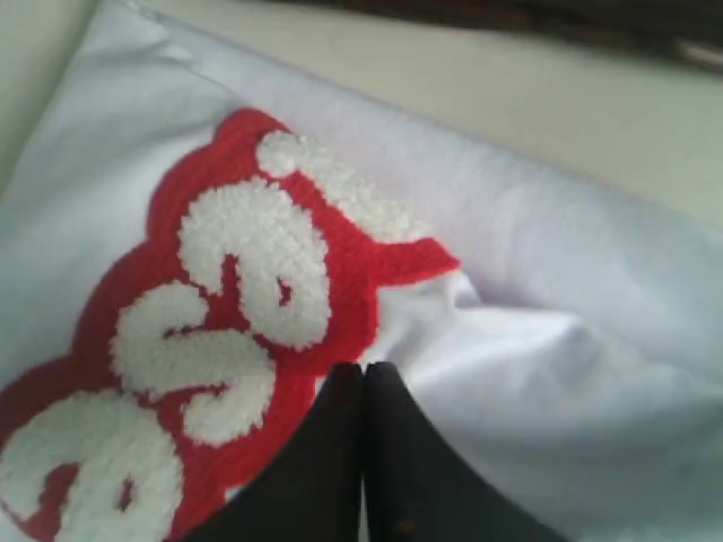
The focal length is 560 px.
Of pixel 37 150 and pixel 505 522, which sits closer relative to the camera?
pixel 505 522

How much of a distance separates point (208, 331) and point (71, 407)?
4.5 cm

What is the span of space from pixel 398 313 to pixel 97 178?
0.103m

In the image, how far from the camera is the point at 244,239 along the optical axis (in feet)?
0.548

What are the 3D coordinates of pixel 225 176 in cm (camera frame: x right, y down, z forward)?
(-4.1, -2.3, 17.2)

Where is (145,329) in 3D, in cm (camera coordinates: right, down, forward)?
(-6.4, 2.4, 16.8)

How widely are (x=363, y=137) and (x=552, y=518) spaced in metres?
0.116

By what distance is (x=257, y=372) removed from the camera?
16.1 cm

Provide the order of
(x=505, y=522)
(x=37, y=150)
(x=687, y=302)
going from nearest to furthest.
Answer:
1. (x=505, y=522)
2. (x=687, y=302)
3. (x=37, y=150)

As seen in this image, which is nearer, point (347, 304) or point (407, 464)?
point (407, 464)

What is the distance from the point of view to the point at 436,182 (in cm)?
16.2

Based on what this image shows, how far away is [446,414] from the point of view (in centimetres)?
15.3

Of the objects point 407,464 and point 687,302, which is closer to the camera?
point 407,464

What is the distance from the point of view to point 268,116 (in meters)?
0.174

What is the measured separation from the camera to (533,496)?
0.147 meters

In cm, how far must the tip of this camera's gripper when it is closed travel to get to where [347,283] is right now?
4.7

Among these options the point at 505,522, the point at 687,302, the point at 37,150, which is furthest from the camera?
the point at 37,150

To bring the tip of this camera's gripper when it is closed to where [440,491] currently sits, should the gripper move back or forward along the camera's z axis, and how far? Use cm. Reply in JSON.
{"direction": "back", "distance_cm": 4.9}

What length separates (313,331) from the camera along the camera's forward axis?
160 mm

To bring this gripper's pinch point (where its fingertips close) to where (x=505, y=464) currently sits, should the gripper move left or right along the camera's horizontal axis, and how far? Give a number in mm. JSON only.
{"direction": "right", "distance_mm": 38}

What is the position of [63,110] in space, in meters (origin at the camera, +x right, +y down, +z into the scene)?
(-0.096, -0.046, 0.183)

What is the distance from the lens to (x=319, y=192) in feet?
0.551

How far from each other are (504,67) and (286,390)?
4.37 inches

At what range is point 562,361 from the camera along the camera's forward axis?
0.151m

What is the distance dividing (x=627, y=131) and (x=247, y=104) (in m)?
0.111

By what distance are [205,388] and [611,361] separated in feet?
0.371

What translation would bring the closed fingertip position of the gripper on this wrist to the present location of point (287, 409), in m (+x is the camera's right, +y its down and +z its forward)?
(-0.022, 0.011, 0.037)
